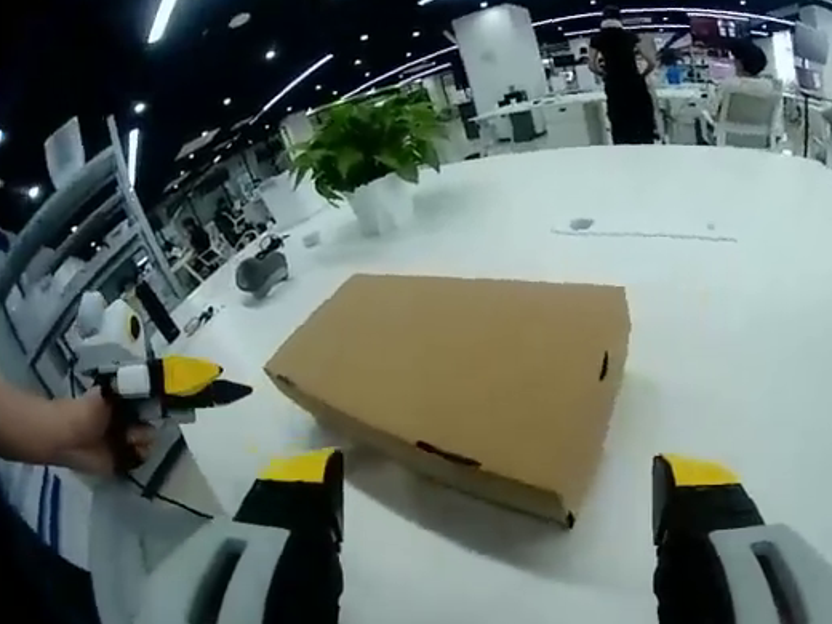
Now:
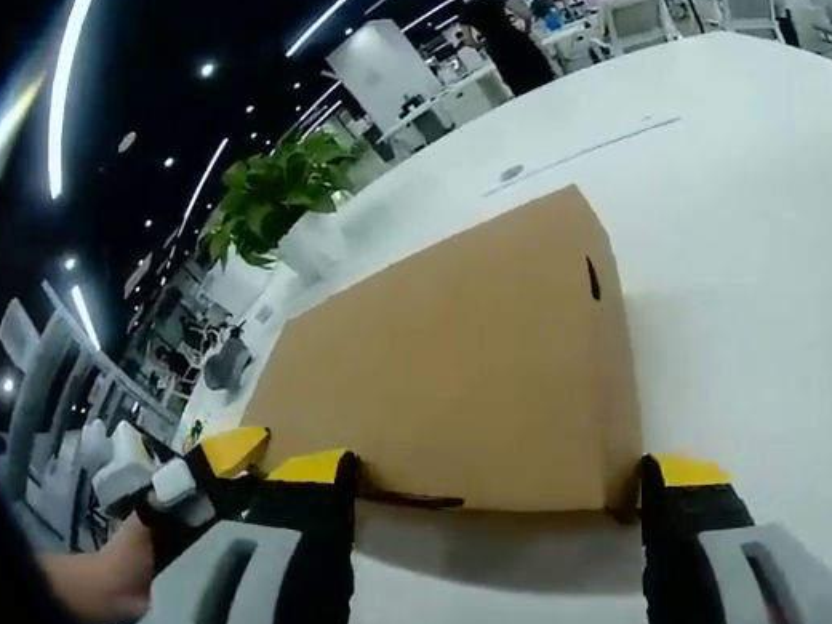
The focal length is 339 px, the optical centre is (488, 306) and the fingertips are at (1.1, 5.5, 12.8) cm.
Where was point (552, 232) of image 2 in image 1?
[589, 319]
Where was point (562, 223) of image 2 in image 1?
[600, 316]
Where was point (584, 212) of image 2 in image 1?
[620, 311]
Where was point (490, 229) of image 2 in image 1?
[542, 291]
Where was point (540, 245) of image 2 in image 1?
[580, 324]
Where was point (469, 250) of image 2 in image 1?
[518, 299]
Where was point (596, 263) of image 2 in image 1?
[611, 355]
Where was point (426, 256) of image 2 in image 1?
[480, 286]
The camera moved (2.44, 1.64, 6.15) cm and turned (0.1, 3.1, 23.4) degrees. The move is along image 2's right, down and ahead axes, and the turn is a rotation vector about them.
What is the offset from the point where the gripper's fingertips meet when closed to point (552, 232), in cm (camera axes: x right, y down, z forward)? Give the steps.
In image 1: (589, 319)
Lens distortion: small
Corrected for the turn = (589, 319) rotated by (-0.1, -3.1, -23.4) degrees = (567, 282)
Disparity in y = 282 - 232 = 50 px
Pixels from centre = 282 - 306 = -24 px
Depth = (focal length · move down - pixels from centre · move ahead) / disparity = (339 · 1.64 - (-24) · 6.15) / 50 = (555.96 - (-147.6)) / 50 = 703.56 / 50 = 14.1 cm
Right of the camera = (x - centre x) · depth / focal length = (552 - 488) · 14.1 / 339 = 2.7 cm
Down from the camera = (y - centre y) · depth / focal length = (232 - 306) · 14.1 / 339 = -3.1 cm
Offset = (right, down, depth) - fingertips = (2.7, -3.1, 14.1) - (1.1, 5.5, 12.8) = (1.6, -8.6, 1.3) cm
Between the fingers? no
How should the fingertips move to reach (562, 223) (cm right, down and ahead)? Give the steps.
In image 1: (600, 316)
Lens distortion: small
Corrected for the turn = (600, 316) rotated by (-0.1, -3.1, -23.4) degrees = (575, 275)
Disparity in y = 275 - 223 = 52 px
Pixels from centre = 275 - 306 = -31 px
Depth = (focal length · move down - pixels from centre · move ahead) / disparity = (339 · 1.64 - (-31) · 6.15) / 52 = (555.96 - (-190.65)) / 52 = 746.61 / 52 = 14.4 cm
Right of the camera ≈ 3.3 cm
Down from the camera ≈ -3.7 cm
Offset = (right, down, depth) - fingertips = (3.3, -3.7, 14.4) - (1.1, 5.5, 12.8) = (2.2, -9.2, 1.6) cm
Between the fingers? no
